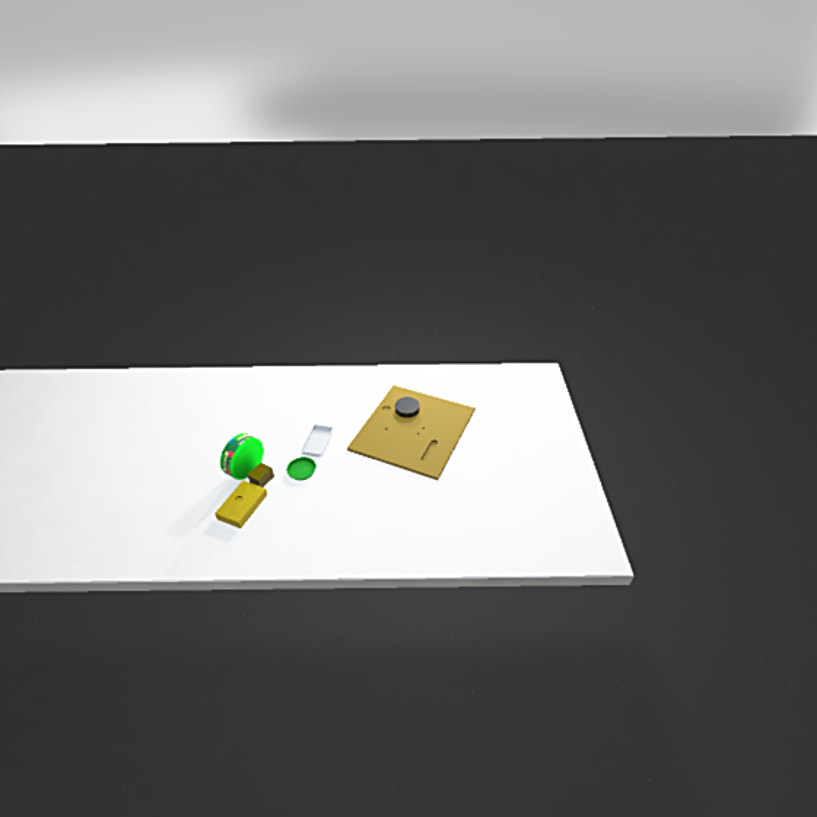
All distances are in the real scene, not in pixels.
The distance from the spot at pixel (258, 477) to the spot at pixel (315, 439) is 15.2 cm.
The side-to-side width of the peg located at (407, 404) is 5.3 cm.
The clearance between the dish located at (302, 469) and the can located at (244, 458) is 5.0 cm.
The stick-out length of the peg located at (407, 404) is 1.4 cm.
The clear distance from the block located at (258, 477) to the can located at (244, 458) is 0.9 cm.
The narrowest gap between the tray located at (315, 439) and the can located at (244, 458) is 7.1 cm.
